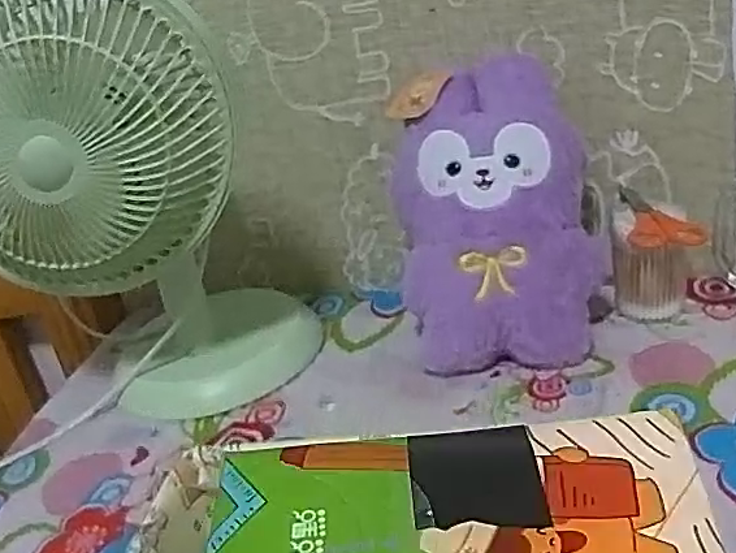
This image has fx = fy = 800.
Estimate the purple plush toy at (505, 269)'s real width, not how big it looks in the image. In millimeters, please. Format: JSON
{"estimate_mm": 121}

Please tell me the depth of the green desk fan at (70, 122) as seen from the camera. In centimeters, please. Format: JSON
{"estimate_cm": 39.3}

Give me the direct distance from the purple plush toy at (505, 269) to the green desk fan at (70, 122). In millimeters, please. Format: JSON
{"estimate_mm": 285}

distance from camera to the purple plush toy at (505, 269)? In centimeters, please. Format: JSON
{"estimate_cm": 51.6}

